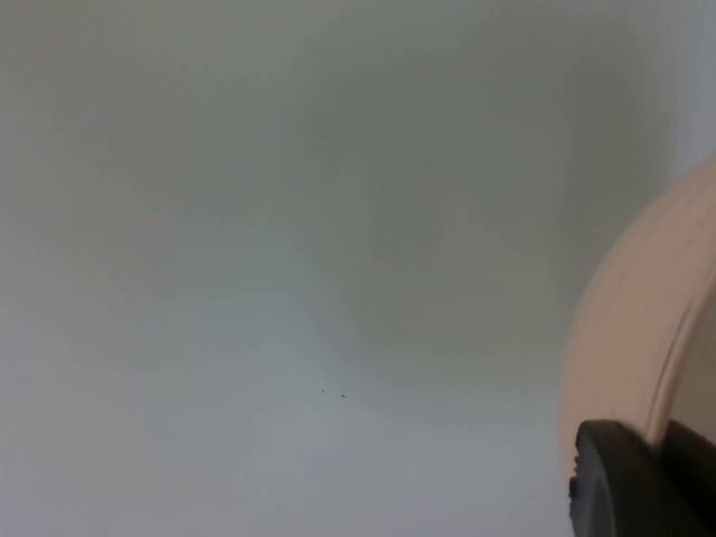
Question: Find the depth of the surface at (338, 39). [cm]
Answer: 22.9 centimeters

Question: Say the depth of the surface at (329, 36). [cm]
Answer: 22.8 centimeters

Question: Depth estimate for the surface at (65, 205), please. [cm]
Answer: 21.3 centimeters

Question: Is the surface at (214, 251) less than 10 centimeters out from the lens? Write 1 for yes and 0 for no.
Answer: 0

